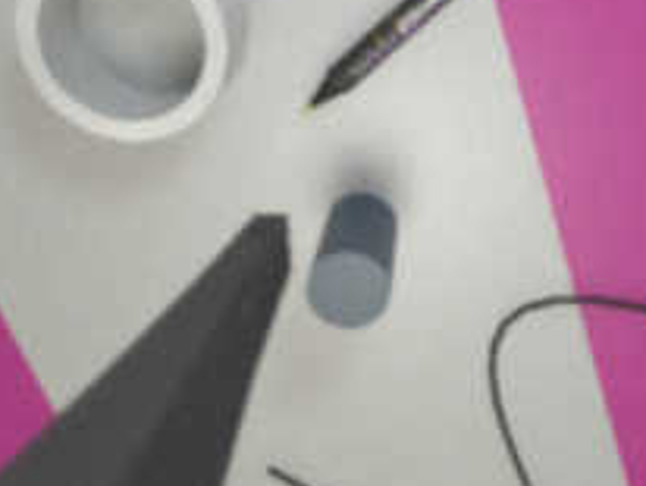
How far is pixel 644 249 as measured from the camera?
45.8 cm

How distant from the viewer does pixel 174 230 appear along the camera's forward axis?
48.8 cm

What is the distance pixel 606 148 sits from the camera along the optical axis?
1.432 feet

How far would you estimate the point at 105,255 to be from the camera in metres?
0.500

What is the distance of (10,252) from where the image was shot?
19.95 inches

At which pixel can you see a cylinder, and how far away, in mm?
(352,261), 398 mm

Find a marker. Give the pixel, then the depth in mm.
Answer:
(390, 32), 410 mm

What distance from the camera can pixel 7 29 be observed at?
45.2 centimetres
